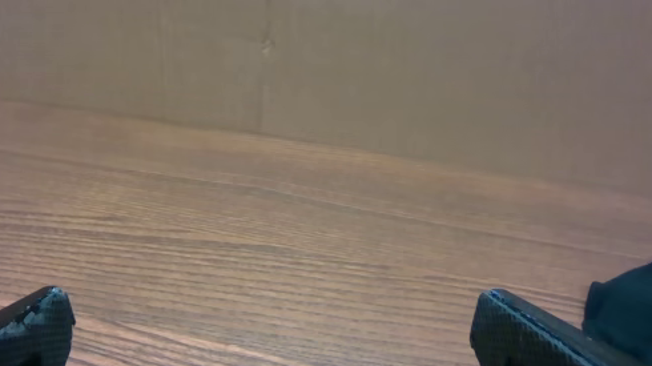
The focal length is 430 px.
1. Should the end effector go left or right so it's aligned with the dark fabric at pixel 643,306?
right
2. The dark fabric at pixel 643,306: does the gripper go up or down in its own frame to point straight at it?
down
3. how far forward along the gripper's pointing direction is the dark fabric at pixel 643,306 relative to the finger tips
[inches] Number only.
7.1
